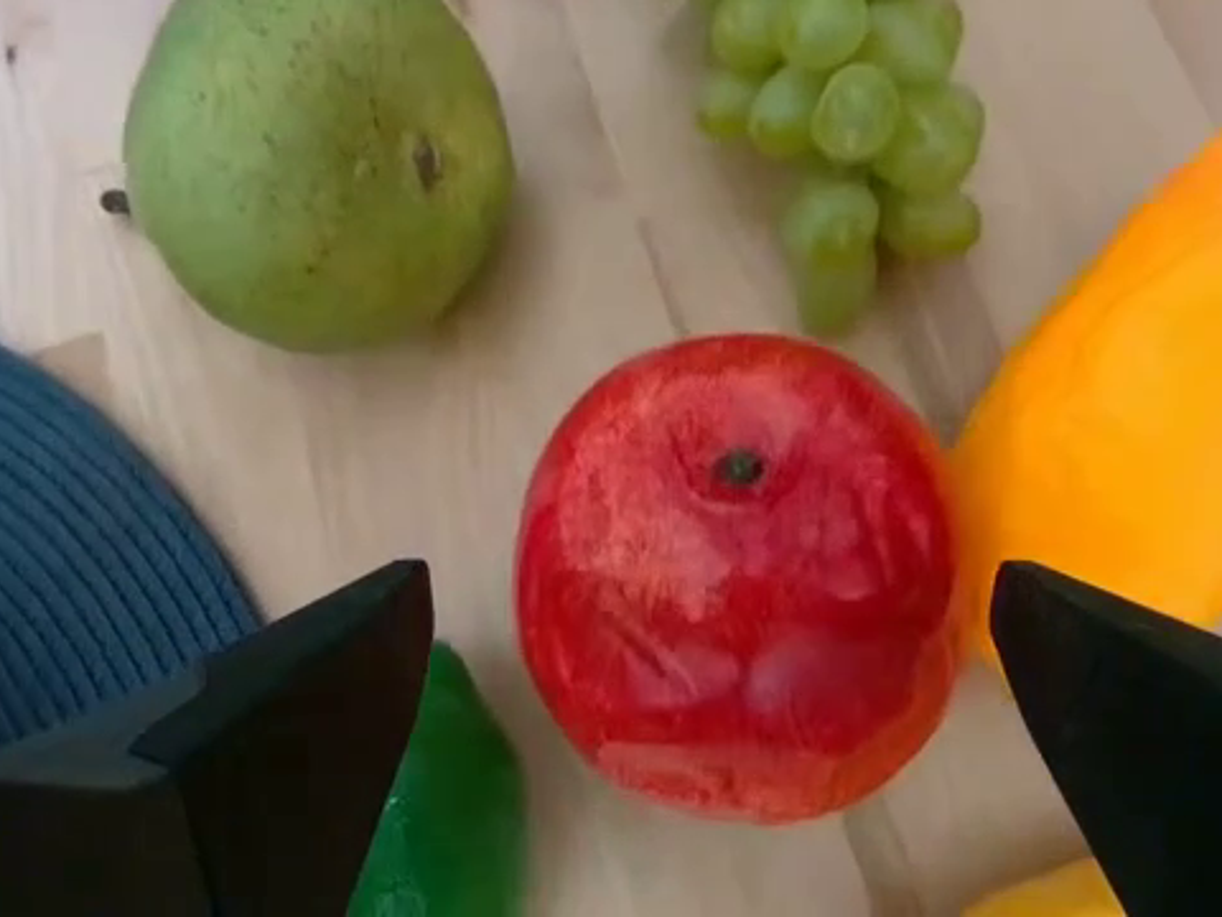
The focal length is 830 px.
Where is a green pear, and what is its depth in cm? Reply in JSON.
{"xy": [319, 166], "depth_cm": 14.4}
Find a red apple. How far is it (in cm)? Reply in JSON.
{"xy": [731, 551], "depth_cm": 11.3}
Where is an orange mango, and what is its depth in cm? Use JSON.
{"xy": [1174, 406], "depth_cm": 13.3}
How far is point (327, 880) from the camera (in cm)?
7.9
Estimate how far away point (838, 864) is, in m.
0.168
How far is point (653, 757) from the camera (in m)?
0.121
